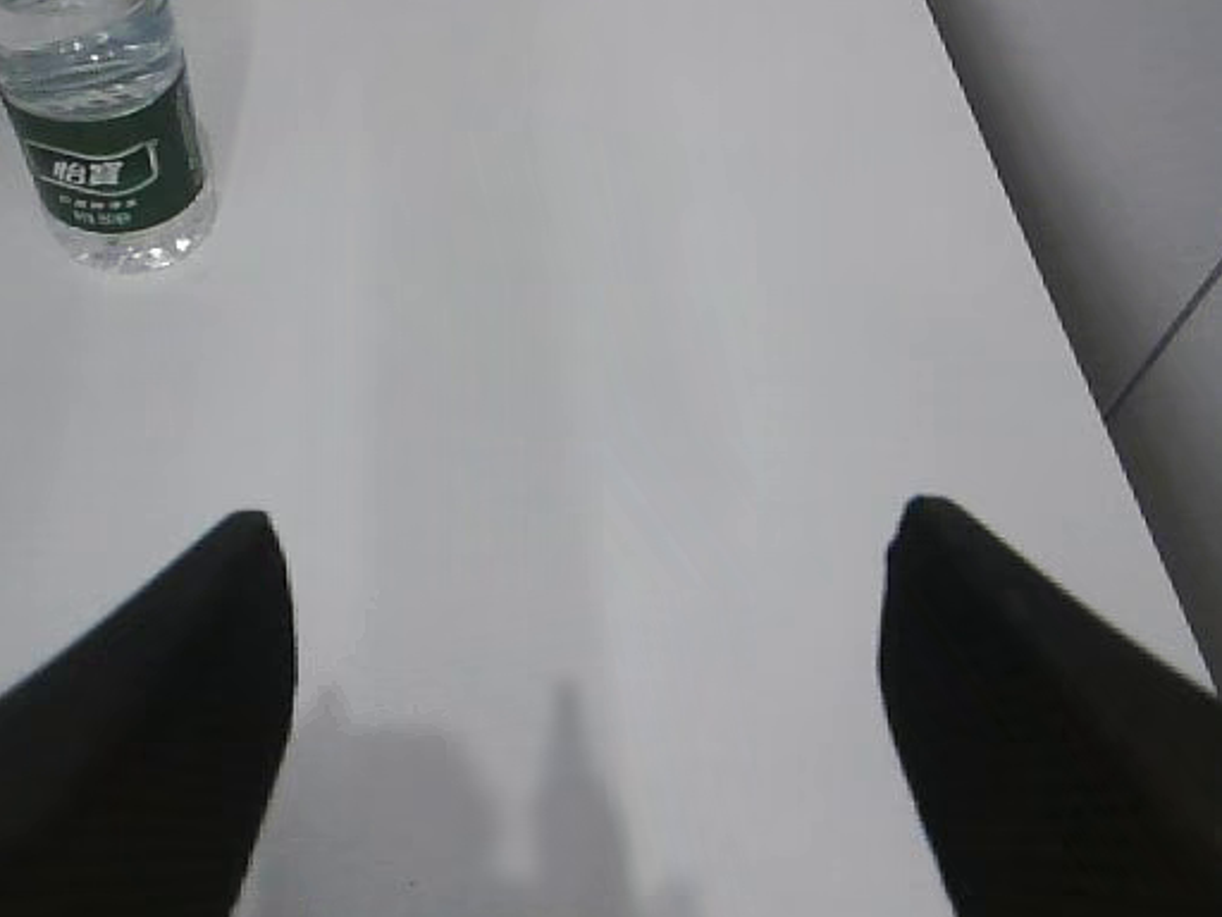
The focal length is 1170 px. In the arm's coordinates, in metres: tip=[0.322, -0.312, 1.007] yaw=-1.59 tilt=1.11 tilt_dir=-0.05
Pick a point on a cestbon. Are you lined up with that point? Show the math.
Cestbon: at (87, 87)
Where the gripper would land if lowered vertically: below the picture
Offset right in the picture ≈ -0.142 m
Offset up in the picture ≈ 0.233 m
Picture right, in the arm's axes = (cos(yaw), sin(yaw)) = (cos(-1.59), sin(-1.59)) = (-0.019, -1.000)
Picture up, in the arm's axes = (-sin(yaw), cos(yaw)) = (1.000, -0.019)
Move = offset right * picture right + offset up * picture up = -0.142 * (-0.019, -1.000) + 0.233 * (1.000, -0.019) = (0.236, 0.138) m
Target = tip + move = (0.322, -0.312) + (0.236, 0.138) = (0.558, -0.174) m
Length of the move = sqrt(0.236^2 + 0.138^2) = 0.273 m
Lined up (within 0.02 m)? 0.273 >= 0.02, so no
